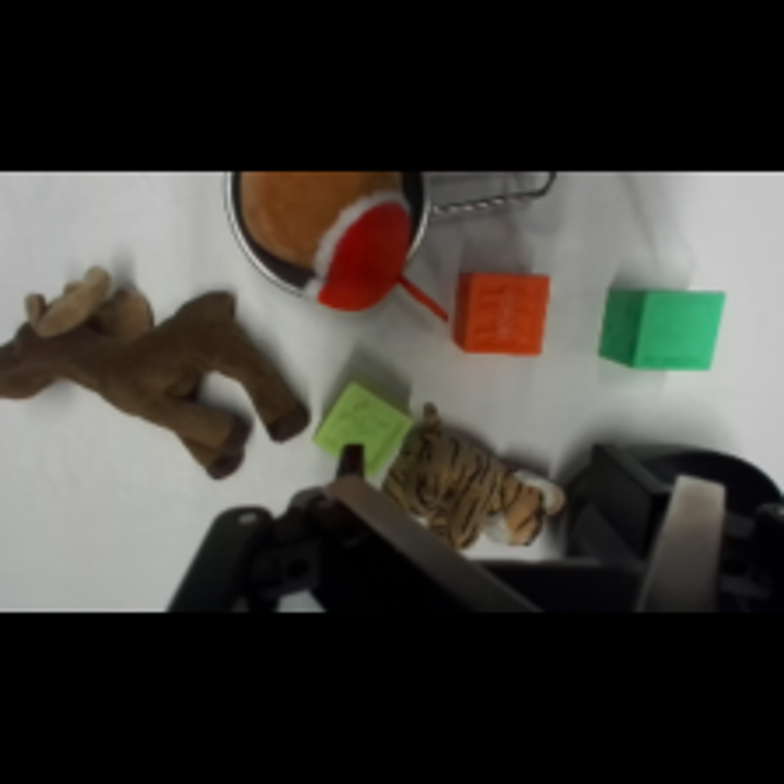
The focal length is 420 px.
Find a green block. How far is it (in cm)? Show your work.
Pixel: (663, 327)
Edge pixels: (659, 370), (663, 293)
Span in the image = sqrt((663 - 659)^2 + (370 - 293)^2) = 77 px
Actual span ≈ 5.3 cm
Depth = focal length * actual span / span in the image = 420 * 5.3 / 77 = 28.9 cm
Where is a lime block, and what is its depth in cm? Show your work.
Pixel: (362, 421)
Edge pixels: (331, 411), (397, 451)
Span in the image = sqrt((397 - 331)^2 + (451 - 411)^2) = 77 px
Actual span ≈ 5.7 cm
Depth = focal length * actual span / span in the image = 420 * 5.7 / 77 = 31.1 cm
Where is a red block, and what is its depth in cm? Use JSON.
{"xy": [502, 313], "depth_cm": 29.0}
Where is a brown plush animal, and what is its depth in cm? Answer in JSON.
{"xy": [148, 358], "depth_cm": 29.5}
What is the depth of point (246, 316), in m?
0.336
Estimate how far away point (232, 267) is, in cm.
32.7
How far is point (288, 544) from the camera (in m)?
0.099
